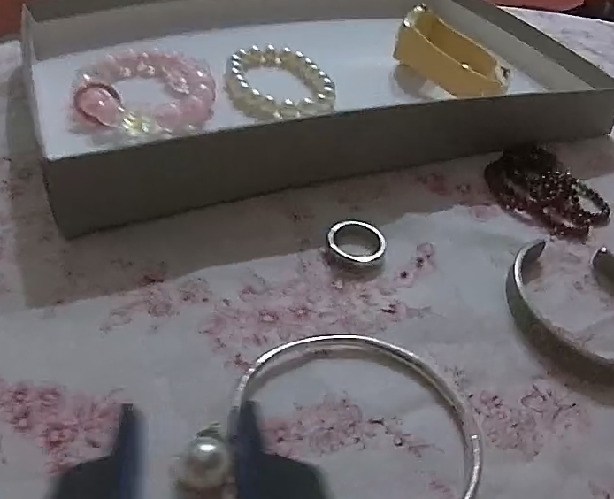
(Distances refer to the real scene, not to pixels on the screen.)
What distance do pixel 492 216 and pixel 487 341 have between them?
7.0cm

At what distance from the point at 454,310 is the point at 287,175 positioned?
0.271 ft

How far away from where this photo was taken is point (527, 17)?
49.4 centimetres

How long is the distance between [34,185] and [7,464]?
130 millimetres

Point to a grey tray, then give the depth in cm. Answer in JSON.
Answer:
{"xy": [278, 185], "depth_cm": 21.6}

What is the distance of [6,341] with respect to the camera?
0.152 metres

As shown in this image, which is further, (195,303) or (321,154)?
(321,154)

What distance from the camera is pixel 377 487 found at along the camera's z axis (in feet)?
0.443

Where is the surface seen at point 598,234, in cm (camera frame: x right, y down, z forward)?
(14.0, -0.9, 23.2)

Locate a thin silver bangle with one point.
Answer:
(464,419)

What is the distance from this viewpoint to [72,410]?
138 mm

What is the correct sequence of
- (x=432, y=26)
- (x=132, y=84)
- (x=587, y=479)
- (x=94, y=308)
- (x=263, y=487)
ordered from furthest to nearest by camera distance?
(x=432, y=26) → (x=132, y=84) → (x=94, y=308) → (x=587, y=479) → (x=263, y=487)

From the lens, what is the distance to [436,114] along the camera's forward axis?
22.8 centimetres

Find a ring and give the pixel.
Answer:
[355, 241]

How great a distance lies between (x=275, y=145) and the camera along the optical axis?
20.2 cm

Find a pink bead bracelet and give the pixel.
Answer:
[145, 92]

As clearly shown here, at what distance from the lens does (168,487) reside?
12.7cm

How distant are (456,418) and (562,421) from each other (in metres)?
0.039

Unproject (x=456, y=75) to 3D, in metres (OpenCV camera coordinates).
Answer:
(0.086, -0.096, 0.287)

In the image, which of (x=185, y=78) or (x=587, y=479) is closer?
(x=587, y=479)

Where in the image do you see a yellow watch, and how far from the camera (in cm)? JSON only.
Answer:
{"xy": [450, 65], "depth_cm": 28.6}

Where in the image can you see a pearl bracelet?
[280,82]

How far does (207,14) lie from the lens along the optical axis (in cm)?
34.7
